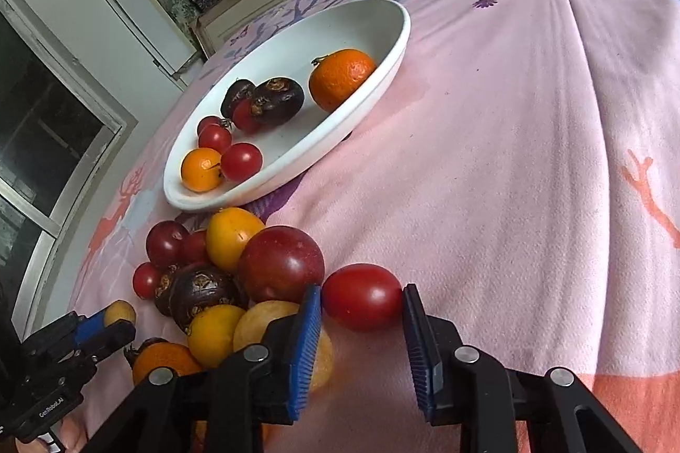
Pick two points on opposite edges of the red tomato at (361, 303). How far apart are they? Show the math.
True size ~ 2.6 cm
Edges: (361, 263), (361, 331)
Size in pixels = 331 - 263 = 68 px
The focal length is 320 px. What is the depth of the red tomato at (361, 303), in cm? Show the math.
Distance from the camera = focal length * true size / size in pixels = 320 * 2.6 / 68 = 12.2 cm
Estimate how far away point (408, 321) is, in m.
0.104
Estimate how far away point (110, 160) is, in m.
1.034
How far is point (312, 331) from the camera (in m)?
0.100
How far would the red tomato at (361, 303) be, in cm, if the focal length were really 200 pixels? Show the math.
Distance from the camera = focal length * true size / size in pixels = 200 * 2.6 / 68 = 7.6 cm
